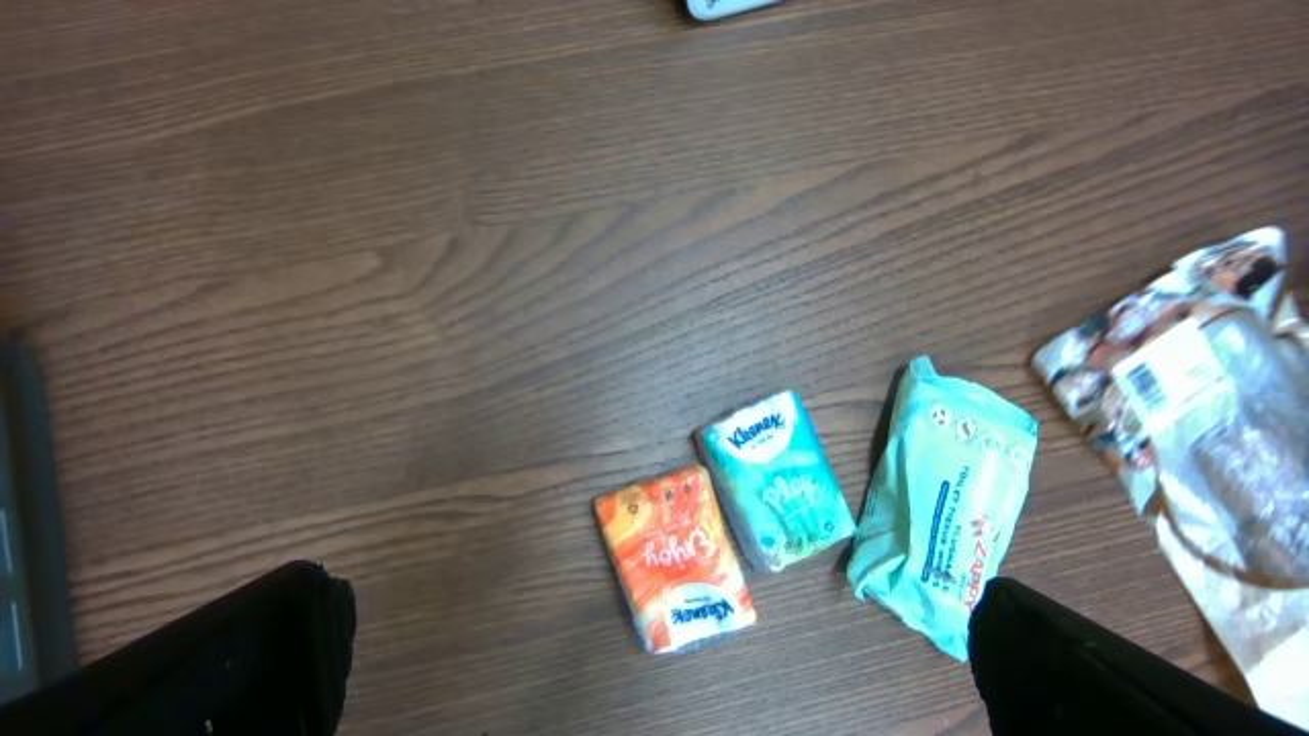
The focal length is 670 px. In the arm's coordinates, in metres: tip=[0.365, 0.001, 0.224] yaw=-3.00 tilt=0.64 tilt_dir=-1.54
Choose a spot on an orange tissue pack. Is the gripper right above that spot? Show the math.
Orange tissue pack: at (661, 518)
Where the gripper would land: (617, 525)
Error right in the picture: about 0.020 m
Error up in the picture: about 0.003 m
Picture right, in the arm's axes = (cos(yaw), sin(yaw)) = (cos(-3.00), sin(-3.00)) = (-0.990, -0.141)
Picture up, in the arm's axes = (-sin(yaw), cos(yaw)) = (0.141, -0.990)
Move = error right * picture right + error up * picture up = 0.020 * (-0.990, -0.141) + 0.003 * (0.141, -0.990) = (-0.019, -0.006) m
New position = tip + move = (0.365, 0.001) + (-0.019, -0.006) = (0.346, -0.005) m
Length of the move = sqrt((-0.019)^2 + (-0.006)^2) = 0.01992 m
Lined up (within 0.02 m)? 0.01992 < 0.02, so yes
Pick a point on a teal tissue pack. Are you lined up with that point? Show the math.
Teal tissue pack: at (761, 448)
Where the gripper would land: (617, 525)
Error right in the picture: about 0.065 m
Error up in the picture: about 0.034 m
Picture right, in the arm's axes = (cos(yaw), sin(yaw)) = (cos(-3.00), sin(-3.00)) = (-0.990, -0.141)
Picture up, in the arm's axes = (-sin(yaw), cos(yaw)) = (0.141, -0.990)
Move = error right * picture right + error up * picture up = 0.065 * (-0.990, -0.141) + 0.034 * (0.141, -0.990) = (-0.060, -0.043) m
New position = tip + move = (0.365, 0.001) + (-0.060, -0.043) = (0.305, -0.042) m
Length of the move = sqrt((-0.060)^2 + (-0.043)^2) = 0.074 m
Lined up (within 0.02 m)? 0.074 >= 0.02, so no
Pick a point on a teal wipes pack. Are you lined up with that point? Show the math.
Teal wipes pack: at (948, 489)
Where the gripper would land: (617, 525)
Error right in the picture: about 0.157 m
Error up in the picture: about 0.017 m
Picture right, in the arm's axes = (cos(yaw), sin(yaw)) = (cos(-3.00), sin(-3.00)) = (-0.990, -0.141)
Picture up, in the arm's axes = (-sin(yaw), cos(yaw)) = (0.141, -0.990)
Move = error right * picture right + error up * picture up = 0.157 * (-0.990, -0.141) + 0.017 * (0.141, -0.990) = (-0.153, -0.039) m
New position = tip + move = (0.365, 0.001) + (-0.153, -0.039) = (0.212, -0.038) m
Length of the move = sqrt((-0.153)^2 + (-0.039)^2) = 0.158 m
Lined up (within 0.02 m)? 0.158 >= 0.02, so no
